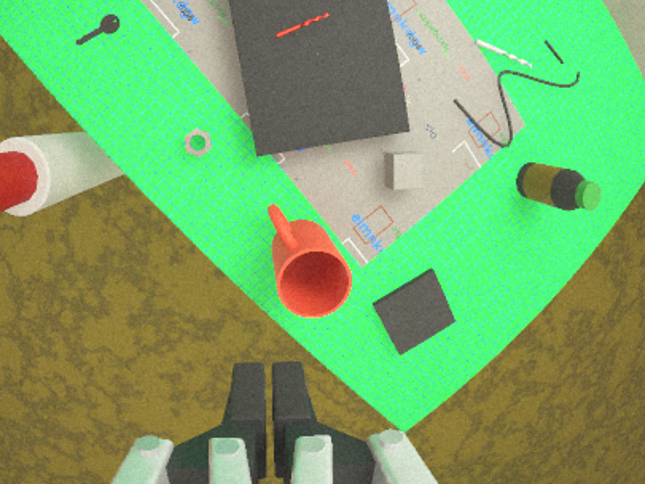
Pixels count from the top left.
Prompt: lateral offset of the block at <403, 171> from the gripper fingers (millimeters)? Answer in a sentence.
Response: To be in line with the block at <403, 171>, the fingertips should slide 143 mm right.

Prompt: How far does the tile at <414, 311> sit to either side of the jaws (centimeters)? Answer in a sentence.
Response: The horizontal offset in the image from the tool tip to the tile at <414, 311> is 18.0 cm right.

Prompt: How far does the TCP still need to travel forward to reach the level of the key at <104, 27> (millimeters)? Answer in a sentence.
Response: Along the tool axis, the key at <104, 27> sits beyond the tool tip by 334 mm.

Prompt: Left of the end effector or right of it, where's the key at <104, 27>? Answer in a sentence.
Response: Relative to the end effector, the key at <104, 27> falls on the left.

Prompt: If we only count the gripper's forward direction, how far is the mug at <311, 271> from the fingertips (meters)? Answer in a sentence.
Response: To be level with the mug at <311, 271>, the gripper must still advance 0.341 m.

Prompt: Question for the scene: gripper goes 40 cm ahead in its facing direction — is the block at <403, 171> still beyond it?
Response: No

